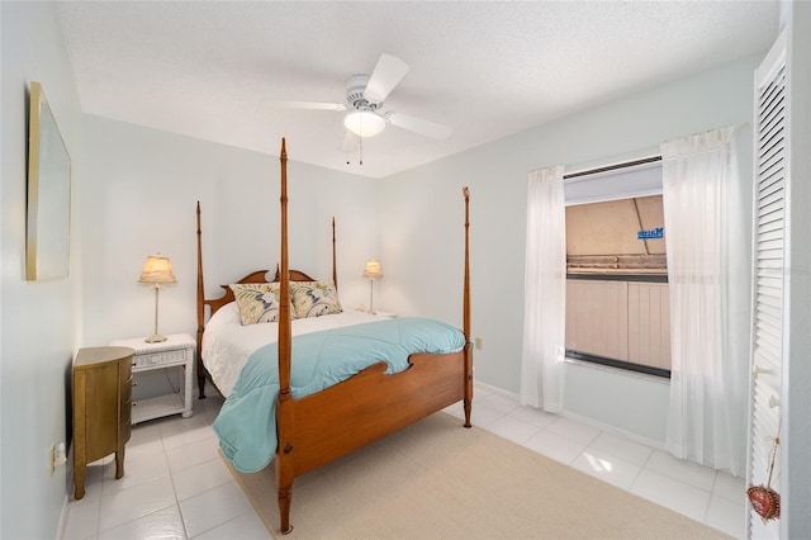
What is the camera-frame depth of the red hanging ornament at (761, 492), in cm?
81.8
